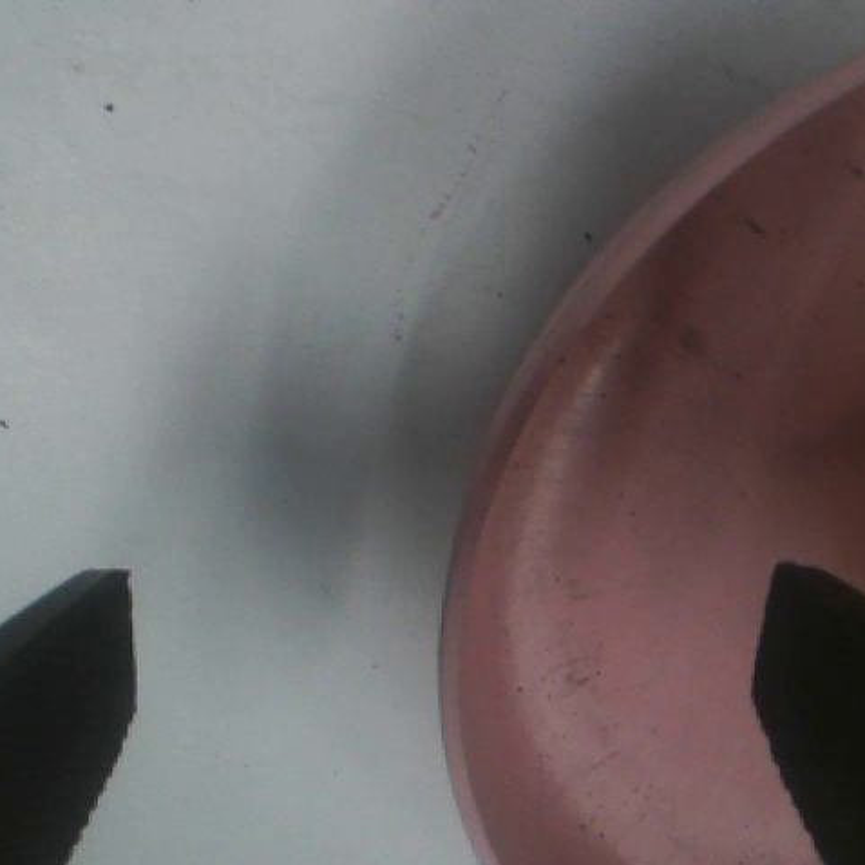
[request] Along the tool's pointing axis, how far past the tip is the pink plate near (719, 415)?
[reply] Approximately 34 millimeters
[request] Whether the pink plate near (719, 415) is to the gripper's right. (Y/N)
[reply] Y
